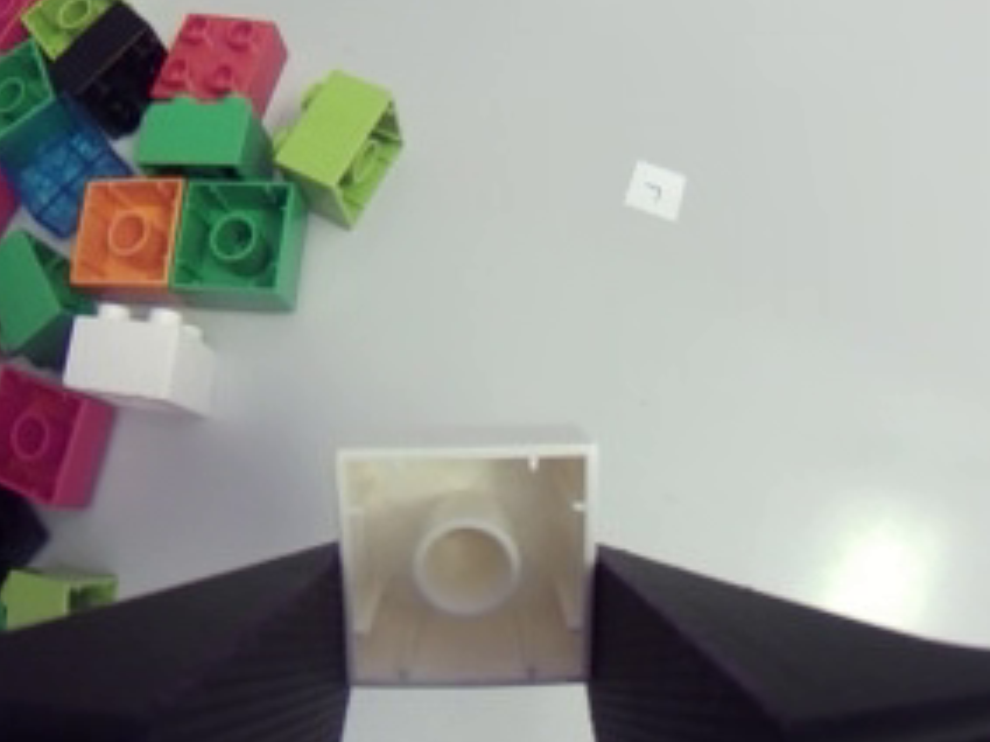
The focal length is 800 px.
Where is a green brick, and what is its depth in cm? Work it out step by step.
Pixel: (337, 148)
Opposite edges: (309, 196), (372, 87)
Apparent size = √((372 − 309)² + (196 − 87)²) = 126 px
Actual size ≈ 3.4 cm
Distance = focal length × actual size ÷ apparent size = 800 × 3.4 ÷ 126 = 21.6 cm
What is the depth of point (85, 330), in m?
0.189
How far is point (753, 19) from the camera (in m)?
0.241
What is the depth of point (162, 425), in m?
0.216
